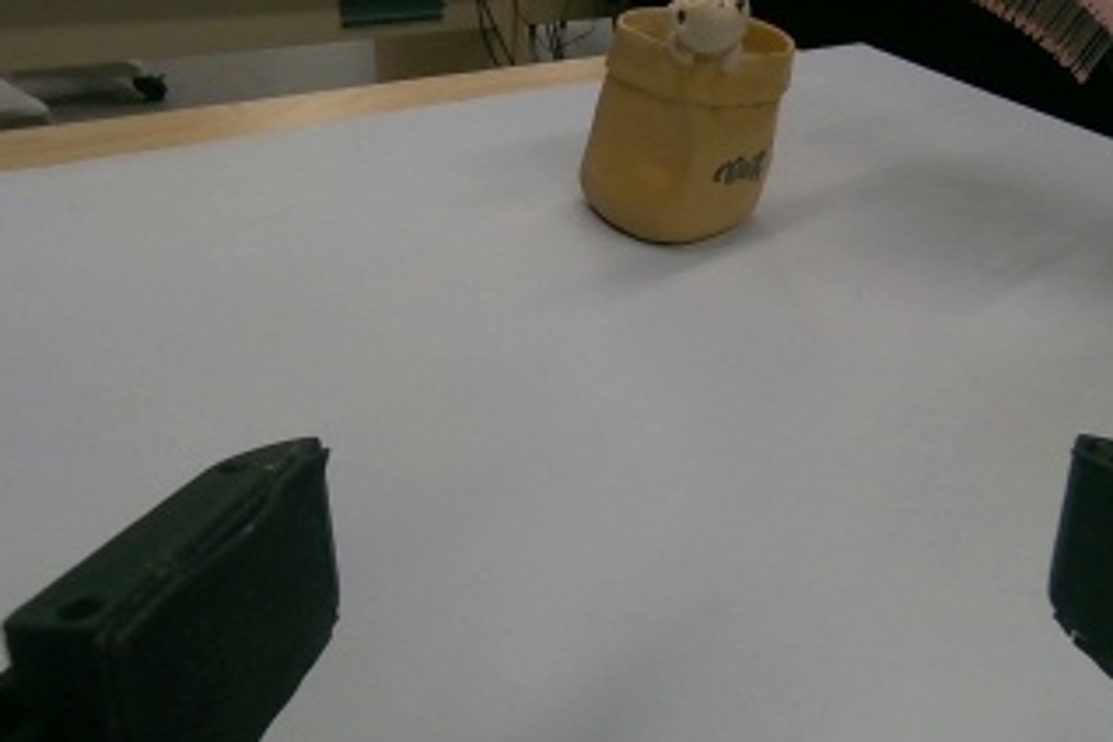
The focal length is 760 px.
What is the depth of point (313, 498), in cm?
8.4
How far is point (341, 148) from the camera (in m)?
0.362
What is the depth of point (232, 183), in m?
0.323
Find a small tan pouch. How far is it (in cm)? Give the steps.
Pixel: (677, 159)
Endpoints: (598, 107), (772, 146)
Size in pixels = sqrt((772 - 598)^2 + (146 - 107)^2) = 178 px
Physical size: about 7.5 cm
Distance from the camera = focal length * physical size / size in pixels = 760 * 7.5 / 178 = 32.0 cm
